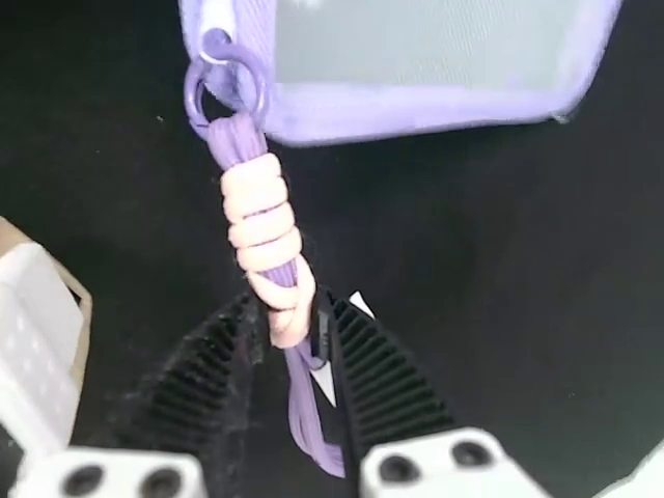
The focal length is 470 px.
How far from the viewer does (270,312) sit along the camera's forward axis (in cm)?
12.4

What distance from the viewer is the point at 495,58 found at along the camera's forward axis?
0.740ft

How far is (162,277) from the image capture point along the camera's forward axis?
0.22 metres

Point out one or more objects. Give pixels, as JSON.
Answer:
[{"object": "slider ring", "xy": [223, 88]}]

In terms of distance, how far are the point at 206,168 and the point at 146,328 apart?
0.08 meters

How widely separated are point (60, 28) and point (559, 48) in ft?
0.73

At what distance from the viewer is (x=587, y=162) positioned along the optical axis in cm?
26.0

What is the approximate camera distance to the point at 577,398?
0.33 meters

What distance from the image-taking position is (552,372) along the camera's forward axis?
313 millimetres

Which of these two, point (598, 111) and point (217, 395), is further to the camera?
point (598, 111)

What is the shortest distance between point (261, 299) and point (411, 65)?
0.15m

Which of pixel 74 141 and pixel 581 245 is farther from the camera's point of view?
pixel 581 245

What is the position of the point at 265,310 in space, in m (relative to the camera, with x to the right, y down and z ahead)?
(-0.019, 0.016, 0.120)

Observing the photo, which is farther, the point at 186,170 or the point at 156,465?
the point at 186,170

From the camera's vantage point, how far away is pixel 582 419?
0.34m

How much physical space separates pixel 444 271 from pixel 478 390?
9.3 cm

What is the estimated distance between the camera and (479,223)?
255 millimetres

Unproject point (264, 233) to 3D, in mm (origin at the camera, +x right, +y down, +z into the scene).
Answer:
(-19, -4, 117)
